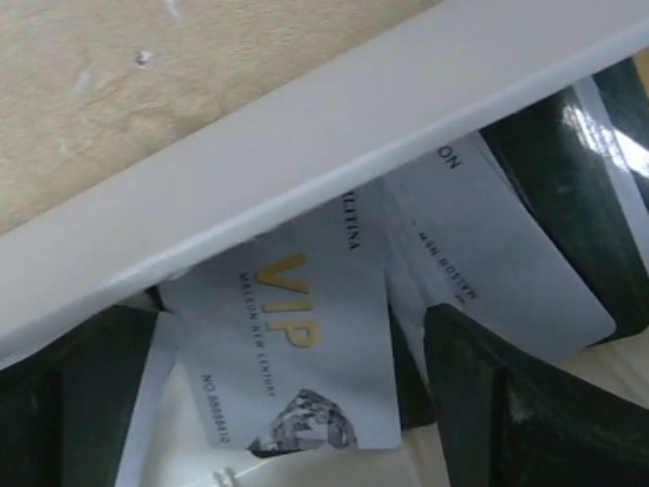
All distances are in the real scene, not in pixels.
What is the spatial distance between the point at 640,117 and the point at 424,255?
2.21 inches

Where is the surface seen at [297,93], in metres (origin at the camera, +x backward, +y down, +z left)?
(-0.132, -0.031, 0.006)

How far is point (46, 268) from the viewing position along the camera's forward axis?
0.109 meters

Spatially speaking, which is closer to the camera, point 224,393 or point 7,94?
point 7,94

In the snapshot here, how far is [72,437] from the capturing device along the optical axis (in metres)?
0.106

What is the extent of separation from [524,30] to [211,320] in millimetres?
99

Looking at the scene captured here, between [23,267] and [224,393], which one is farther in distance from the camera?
[224,393]

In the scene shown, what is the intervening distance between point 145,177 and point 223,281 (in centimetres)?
3.6

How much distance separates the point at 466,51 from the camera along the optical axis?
0.341ft

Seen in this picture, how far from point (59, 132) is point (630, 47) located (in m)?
0.115

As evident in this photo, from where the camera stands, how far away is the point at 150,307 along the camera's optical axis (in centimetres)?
15.8

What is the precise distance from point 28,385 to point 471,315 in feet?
0.351

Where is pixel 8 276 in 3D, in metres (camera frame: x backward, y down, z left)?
(-0.115, 0.006, 0.059)

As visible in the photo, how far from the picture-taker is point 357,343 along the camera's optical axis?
0.535 ft

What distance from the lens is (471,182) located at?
149 mm

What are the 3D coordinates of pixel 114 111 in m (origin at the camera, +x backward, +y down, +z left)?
(-0.141, -0.030, 0.048)

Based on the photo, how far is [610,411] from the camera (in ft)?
0.284

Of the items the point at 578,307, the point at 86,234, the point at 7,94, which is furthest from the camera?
the point at 578,307

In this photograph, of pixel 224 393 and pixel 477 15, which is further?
pixel 224 393

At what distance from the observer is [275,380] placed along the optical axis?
16.7cm

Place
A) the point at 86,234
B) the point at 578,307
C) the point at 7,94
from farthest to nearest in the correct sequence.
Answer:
1. the point at 578,307
2. the point at 7,94
3. the point at 86,234

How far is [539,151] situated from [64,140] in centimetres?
10.8

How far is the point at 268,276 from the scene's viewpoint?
6.11 inches
